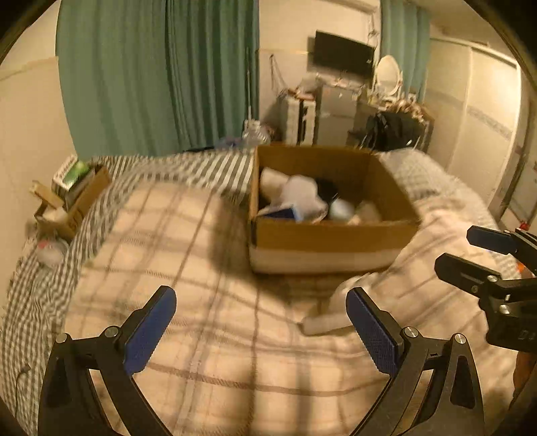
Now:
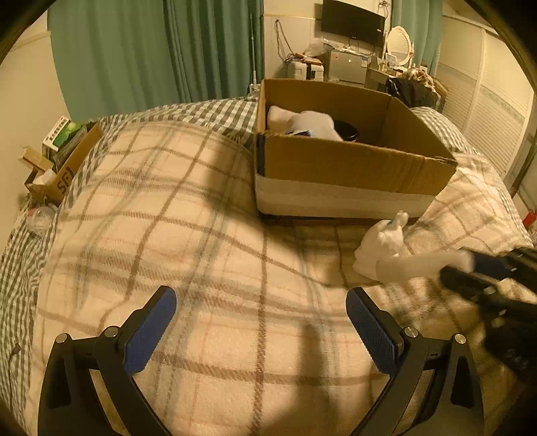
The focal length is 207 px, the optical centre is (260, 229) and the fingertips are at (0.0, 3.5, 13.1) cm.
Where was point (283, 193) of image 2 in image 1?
[271, 259]
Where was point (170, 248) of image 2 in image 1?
[187, 302]
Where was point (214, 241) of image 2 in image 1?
[220, 297]
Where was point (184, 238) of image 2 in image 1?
[197, 295]
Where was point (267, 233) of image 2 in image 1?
[259, 287]
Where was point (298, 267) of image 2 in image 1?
[283, 314]
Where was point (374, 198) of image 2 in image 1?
[346, 258]
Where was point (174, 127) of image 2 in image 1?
[180, 191]
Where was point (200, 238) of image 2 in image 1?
[209, 295]
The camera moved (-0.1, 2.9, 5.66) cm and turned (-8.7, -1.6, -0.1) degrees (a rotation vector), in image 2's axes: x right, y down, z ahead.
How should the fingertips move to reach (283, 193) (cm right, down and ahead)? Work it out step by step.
Match in image 1: (271, 259)
Lens distortion: small
Corrected for the turn = (271, 259) rotated by (8.7, 1.6, 0.1) degrees = (277, 227)
Parallax in y = 227 − 193 = 34 px
Pixels from centre = 227 − 229 = -2 px
Depth = (focal length × move down − pixels from centre × move ahead) / parallax = (207 × 2.9 − (-2) × 5.66) / 34 = (600.3 − (-11.32)) / 34 = 611.62 / 34 = 18.0 cm
Right of the camera = (x − centre x) × depth / focal length = (283 − 260) × 18.0 / 207 = 2.0 cm
Down from the camera = (y − centre y) × depth / focal length = (193 − 229) × 18.0 / 207 = -3.1 cm
From the fingertips = (right, down, depth) − fingertips = (2.0, -3.1, 18.0) − (0.0, 3.5, 13.1) = (2.0, -6.6, 4.9) cm
Between the fingers? no
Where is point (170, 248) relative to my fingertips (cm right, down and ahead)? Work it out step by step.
Match in image 1: (187, 302)
Lens distortion: small
Corrected for the turn = (187, 302) rotated by (8.7, 1.6, 0.1) degrees = (196, 268)
Parallax in x = 196 − 170 = 26 px
Pixels from centre = 196 − 260 = -64 px
Depth = (focal length × move right − pixels from centre × move ahead) / parallax = (207 × (-0.1) − (-64) × 5.66) / 26 = (-20.7 − (-362.24)) / 26 = 341.54 / 26 = 13.1 cm
Right of the camera ≈ -6.2 cm
Down from the camera ≈ 1.3 cm
From the fingertips = (right, down, depth) − fingertips = (-6.2, 1.3, 13.1) − (0.0, 3.5, 13.1) = (-6.2, -2.2, 0.0) cm
Between the fingers? no
